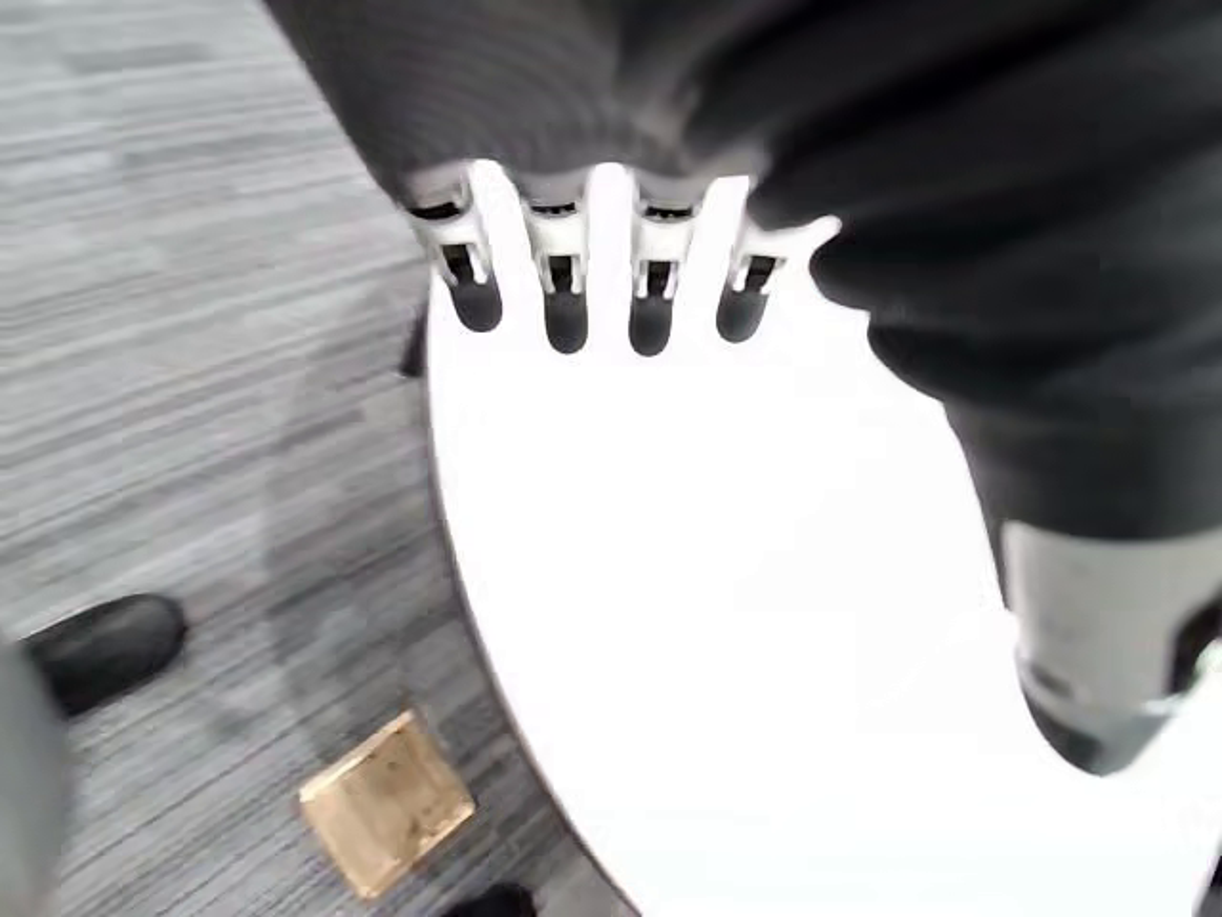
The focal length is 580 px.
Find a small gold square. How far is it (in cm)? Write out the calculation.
Pixel: (388, 801)
Edges: (350, 751), (425, 855)
Span in the image = sqrt((425 - 350)**2 + (855 - 751)**2) = 128 px
Real span ~ 11.3 cm
Depth = focal length * real span / span in the image = 580 * 11.3 / 128 = 51.2 cm
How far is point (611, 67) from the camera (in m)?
0.061
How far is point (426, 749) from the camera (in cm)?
54.4
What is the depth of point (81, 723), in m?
0.462
